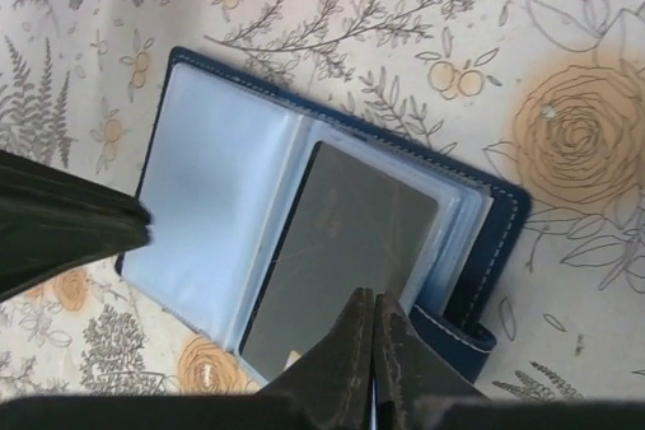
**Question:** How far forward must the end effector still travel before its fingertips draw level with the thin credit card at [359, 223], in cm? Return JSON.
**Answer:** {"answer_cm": 3.4}

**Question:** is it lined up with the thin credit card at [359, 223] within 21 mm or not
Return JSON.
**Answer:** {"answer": true}

